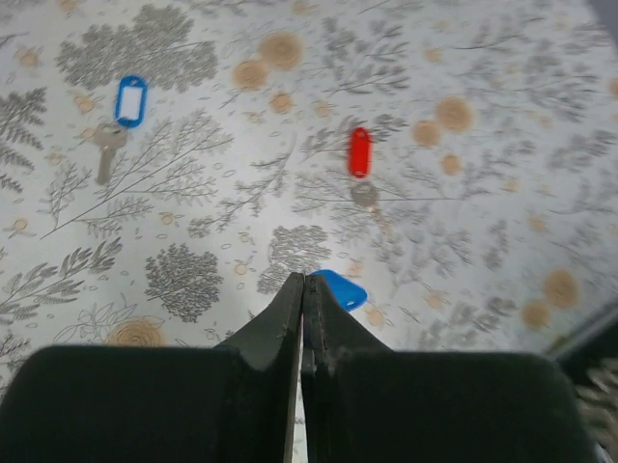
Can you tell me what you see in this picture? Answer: A black gripper is over a pale surface with a leafy grey pattern, where two keys with coloured tags lie, and a blue object is at the gripper's tips.
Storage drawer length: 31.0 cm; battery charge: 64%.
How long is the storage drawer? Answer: The storage drawer is 31.0 cm long.
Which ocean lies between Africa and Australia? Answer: The Indian Ocean lies between Africa and Australia.
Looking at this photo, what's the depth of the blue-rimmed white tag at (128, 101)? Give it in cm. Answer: approximately 31.5 centimetres
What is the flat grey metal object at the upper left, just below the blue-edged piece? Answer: It is a key.
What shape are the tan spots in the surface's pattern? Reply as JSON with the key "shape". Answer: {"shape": "round"}
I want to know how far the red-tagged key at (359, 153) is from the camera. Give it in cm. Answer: approximately 34.2 centimetres
